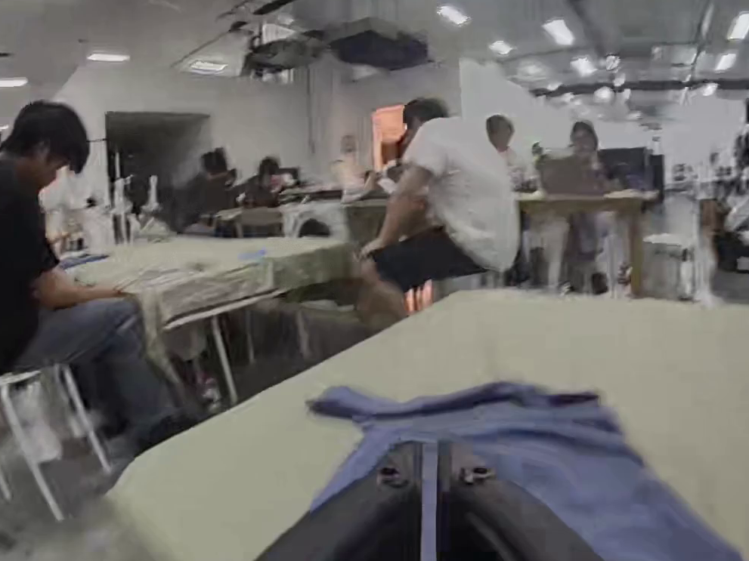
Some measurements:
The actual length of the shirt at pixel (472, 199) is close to 68 centimeters.
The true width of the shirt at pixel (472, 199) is 35 centimeters.
